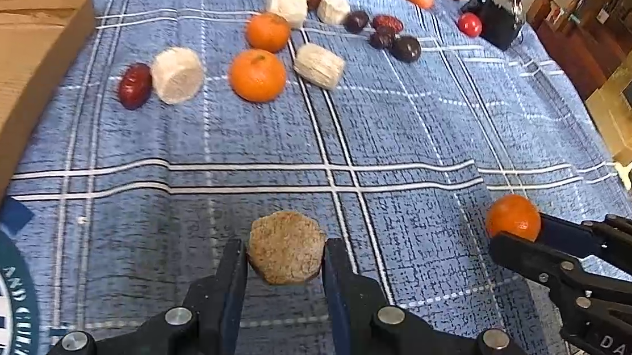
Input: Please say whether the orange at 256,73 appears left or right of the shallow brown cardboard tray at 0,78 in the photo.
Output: right
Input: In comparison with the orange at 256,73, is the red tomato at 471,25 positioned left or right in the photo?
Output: right
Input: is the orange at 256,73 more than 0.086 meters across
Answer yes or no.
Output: no
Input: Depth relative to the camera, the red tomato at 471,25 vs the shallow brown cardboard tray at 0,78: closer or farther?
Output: farther
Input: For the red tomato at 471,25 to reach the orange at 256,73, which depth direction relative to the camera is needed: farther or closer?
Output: closer
